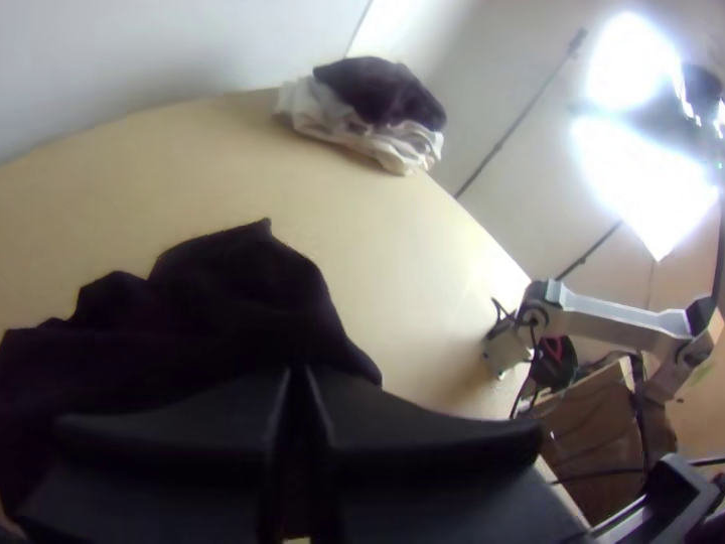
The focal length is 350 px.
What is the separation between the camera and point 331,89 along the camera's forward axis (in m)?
0.58

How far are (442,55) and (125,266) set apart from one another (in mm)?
1330

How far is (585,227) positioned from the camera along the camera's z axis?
50.69 inches

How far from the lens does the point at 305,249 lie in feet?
1.46

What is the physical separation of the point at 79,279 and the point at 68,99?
39.0 centimetres

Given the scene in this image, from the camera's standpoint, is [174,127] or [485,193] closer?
[174,127]

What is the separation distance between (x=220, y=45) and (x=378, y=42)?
0.66m

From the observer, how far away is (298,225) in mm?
463

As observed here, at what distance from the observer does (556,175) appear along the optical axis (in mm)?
1190

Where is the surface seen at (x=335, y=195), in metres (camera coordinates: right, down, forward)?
(-0.040, -0.120, 0.540)

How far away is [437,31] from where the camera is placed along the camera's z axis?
3.639 ft

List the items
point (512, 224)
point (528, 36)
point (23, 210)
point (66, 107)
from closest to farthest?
point (23, 210)
point (66, 107)
point (528, 36)
point (512, 224)

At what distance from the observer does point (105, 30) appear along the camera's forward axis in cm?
34.7

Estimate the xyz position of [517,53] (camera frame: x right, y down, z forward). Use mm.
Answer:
(598, -768, 984)

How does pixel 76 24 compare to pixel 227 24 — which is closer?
pixel 76 24

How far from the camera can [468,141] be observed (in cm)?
127.4

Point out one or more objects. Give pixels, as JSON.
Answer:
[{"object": "dark cloth", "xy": [231, 292]}]

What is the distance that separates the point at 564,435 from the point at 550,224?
0.92m
